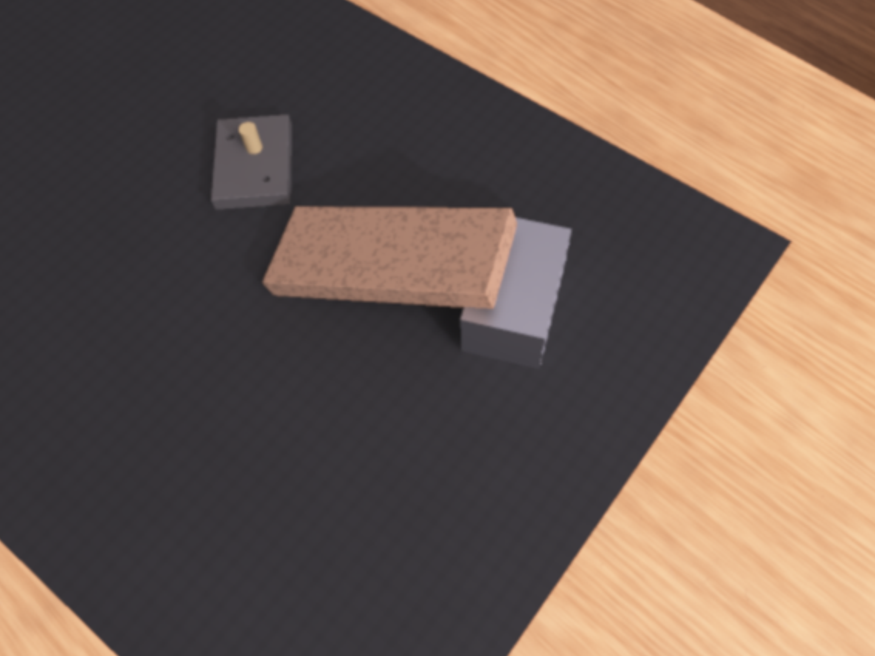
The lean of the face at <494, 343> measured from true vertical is 0°.
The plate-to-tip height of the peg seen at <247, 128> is 1.9 centimetres.
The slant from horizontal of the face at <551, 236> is 0°.
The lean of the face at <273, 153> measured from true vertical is 90°.
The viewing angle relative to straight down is 28°.
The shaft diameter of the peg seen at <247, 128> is 1.1 centimetres.
